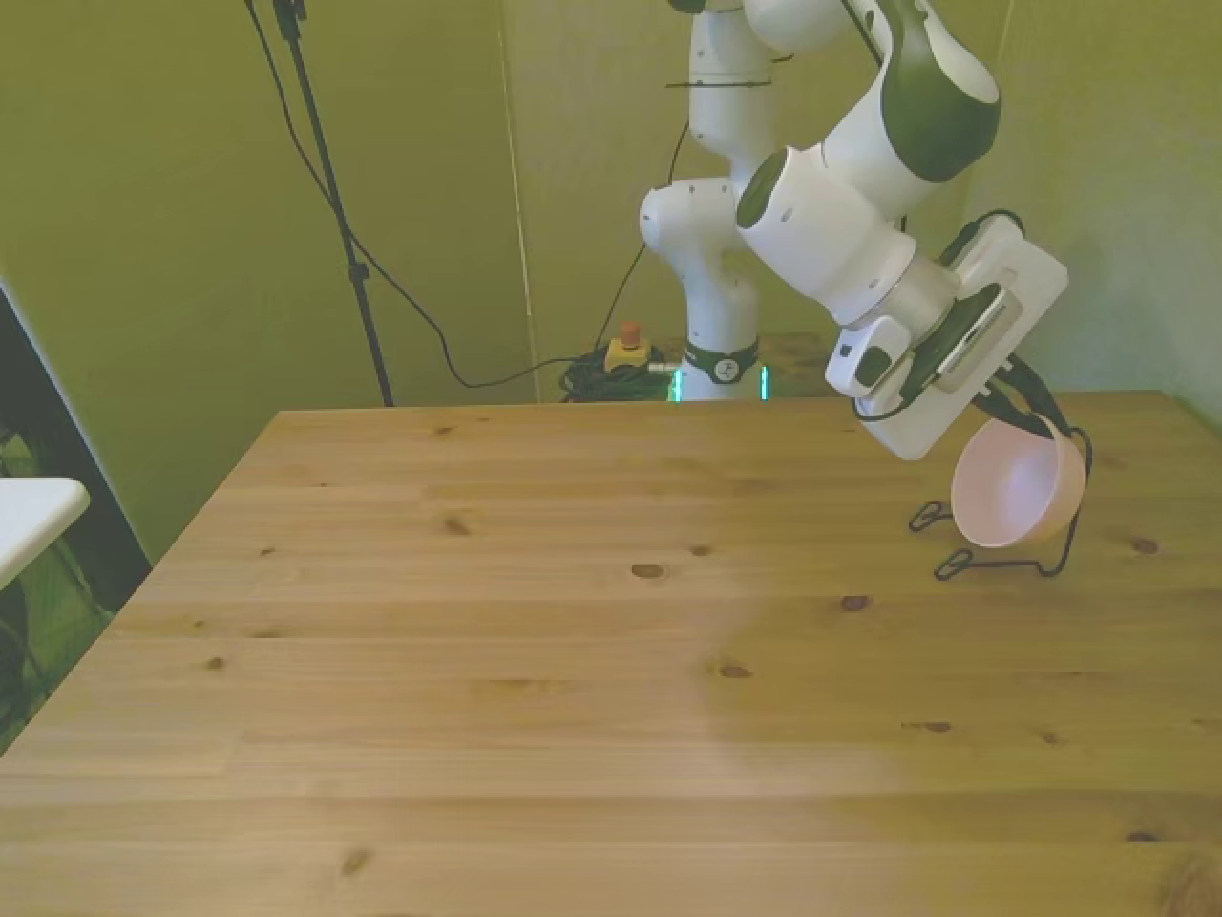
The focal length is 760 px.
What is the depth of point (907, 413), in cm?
63.1
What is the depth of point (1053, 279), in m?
0.605
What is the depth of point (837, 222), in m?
0.569
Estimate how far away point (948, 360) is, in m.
0.620
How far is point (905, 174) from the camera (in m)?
0.583
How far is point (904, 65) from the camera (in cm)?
55.2
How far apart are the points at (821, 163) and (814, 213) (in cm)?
8.7
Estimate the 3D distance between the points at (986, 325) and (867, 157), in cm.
16.6
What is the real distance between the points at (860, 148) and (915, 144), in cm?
4.5
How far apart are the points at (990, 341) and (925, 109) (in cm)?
19.1
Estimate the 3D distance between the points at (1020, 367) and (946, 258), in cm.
11.2
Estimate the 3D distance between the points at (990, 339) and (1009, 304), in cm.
3.0
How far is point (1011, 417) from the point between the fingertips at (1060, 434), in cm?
5.6
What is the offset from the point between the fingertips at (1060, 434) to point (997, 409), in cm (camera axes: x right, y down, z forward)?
-6.4, -2.0, -1.7
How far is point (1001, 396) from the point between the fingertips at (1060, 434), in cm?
7.2
